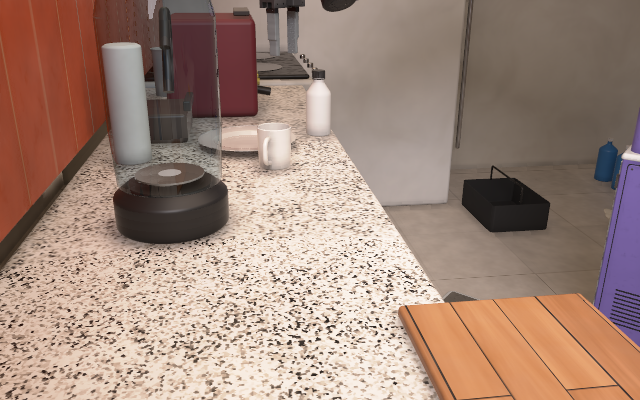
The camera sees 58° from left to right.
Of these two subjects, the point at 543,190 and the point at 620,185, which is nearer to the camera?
the point at 620,185

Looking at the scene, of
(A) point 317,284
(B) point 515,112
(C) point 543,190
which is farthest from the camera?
(B) point 515,112

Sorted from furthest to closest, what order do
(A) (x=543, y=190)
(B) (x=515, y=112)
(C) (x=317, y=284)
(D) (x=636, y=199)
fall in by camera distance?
(B) (x=515, y=112) > (A) (x=543, y=190) > (D) (x=636, y=199) > (C) (x=317, y=284)

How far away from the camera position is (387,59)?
324.9 cm

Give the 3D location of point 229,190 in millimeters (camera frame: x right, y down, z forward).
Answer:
(-190, -20, 1223)

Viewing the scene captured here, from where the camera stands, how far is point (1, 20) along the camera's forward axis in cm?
87.1

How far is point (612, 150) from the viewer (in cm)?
396.8

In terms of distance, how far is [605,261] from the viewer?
1.387m

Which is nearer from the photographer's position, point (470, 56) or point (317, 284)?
point (317, 284)

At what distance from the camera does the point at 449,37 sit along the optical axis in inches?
128.12

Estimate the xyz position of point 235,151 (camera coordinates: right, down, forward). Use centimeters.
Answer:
(-21.7, -12.4, 149.5)

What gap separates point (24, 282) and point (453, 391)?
62.6 centimetres

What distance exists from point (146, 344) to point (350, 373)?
252mm

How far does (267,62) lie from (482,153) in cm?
212.5

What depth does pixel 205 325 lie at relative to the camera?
751mm

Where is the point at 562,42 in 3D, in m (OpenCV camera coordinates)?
(1.691, -1.098, 4.066)

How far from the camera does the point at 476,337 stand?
0.698 meters

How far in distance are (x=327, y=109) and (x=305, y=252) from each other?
29.37 inches

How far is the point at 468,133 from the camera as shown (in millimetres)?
4208

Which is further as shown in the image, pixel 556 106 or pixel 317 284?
pixel 556 106

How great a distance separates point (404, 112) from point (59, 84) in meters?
2.458

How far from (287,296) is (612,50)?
4.117 m

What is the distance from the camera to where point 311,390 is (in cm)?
63.4
